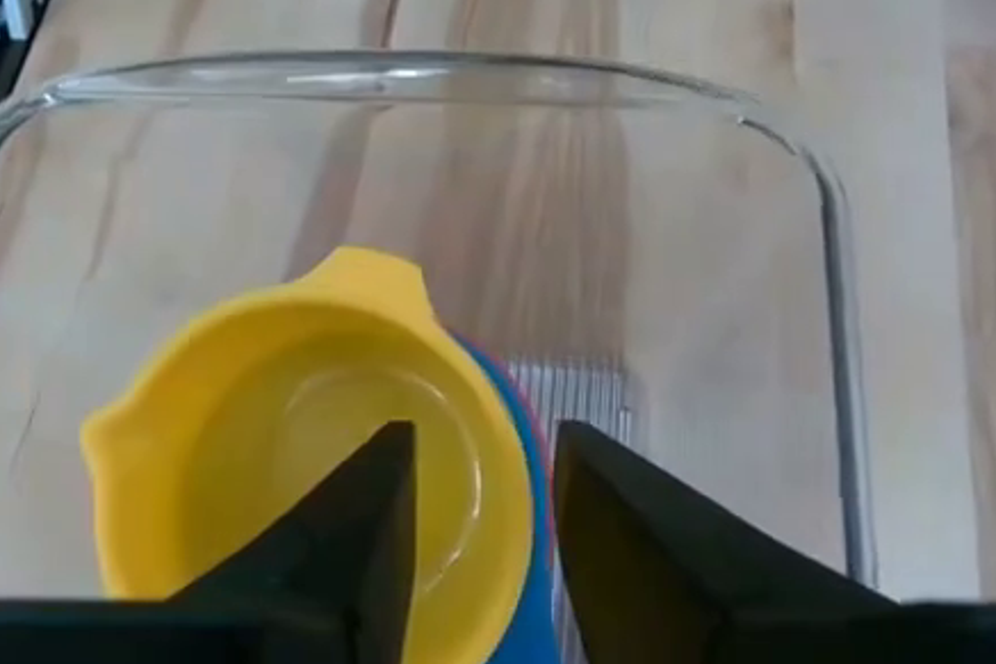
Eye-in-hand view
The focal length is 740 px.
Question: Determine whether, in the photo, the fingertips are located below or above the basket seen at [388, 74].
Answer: Below.

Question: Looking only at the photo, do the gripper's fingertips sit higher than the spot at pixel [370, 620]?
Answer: Yes.

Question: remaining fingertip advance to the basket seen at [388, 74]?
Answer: ~0.176 metres.

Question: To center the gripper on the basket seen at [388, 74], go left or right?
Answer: Left.

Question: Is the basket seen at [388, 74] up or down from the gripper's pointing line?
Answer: Up.

